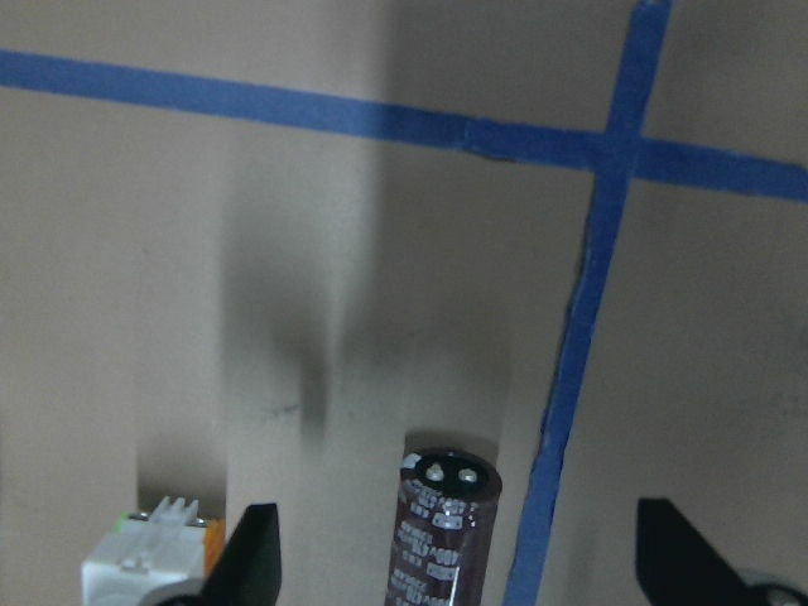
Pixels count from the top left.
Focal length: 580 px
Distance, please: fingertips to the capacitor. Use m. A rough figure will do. 0.01
